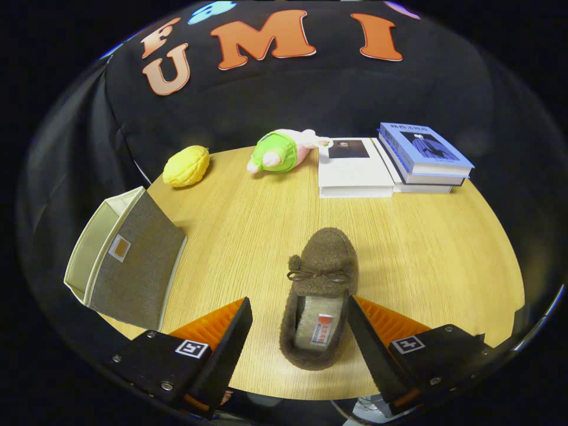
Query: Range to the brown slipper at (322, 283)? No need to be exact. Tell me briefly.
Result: The distance from the camera to the brown slipper at (322, 283) is 0.20 m.
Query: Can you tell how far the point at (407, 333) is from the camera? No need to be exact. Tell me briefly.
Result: The point at (407, 333) sits 0.07 m from the camera.
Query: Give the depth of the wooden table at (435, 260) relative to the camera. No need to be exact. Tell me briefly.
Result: The wooden table at (435, 260) appears at a camera distance of 0.24 m.
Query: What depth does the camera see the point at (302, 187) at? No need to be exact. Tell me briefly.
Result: The point at (302, 187) is at a depth of 0.46 m.
